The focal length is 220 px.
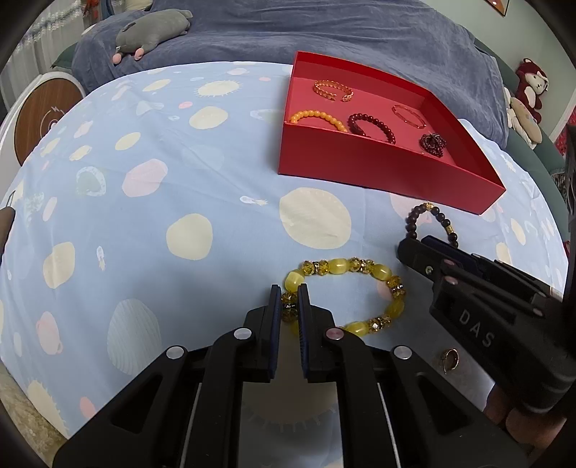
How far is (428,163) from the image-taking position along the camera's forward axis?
0.143m

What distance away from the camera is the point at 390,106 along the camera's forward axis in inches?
11.21

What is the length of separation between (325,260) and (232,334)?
0.081 m

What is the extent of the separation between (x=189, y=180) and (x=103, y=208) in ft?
0.274

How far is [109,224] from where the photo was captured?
132mm

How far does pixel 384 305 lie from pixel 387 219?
70 millimetres

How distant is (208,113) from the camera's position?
216mm

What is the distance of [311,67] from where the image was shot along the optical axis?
27.2 cm

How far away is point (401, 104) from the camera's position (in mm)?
300

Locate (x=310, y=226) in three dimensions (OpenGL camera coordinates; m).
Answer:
(0.015, 0.005, -0.152)

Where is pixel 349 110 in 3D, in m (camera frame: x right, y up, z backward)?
(0.079, 0.161, -0.250)

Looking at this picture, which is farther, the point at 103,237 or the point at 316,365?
the point at 103,237

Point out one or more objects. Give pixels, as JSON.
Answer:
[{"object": "small gold ring", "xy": [449, 358]}, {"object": "yellow bead bracelet", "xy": [360, 284]}, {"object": "grey plush toy", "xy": [151, 32]}]

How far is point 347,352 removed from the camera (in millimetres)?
65

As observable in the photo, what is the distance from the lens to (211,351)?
2.64 inches

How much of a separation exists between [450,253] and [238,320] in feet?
0.480

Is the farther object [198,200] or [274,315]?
[198,200]
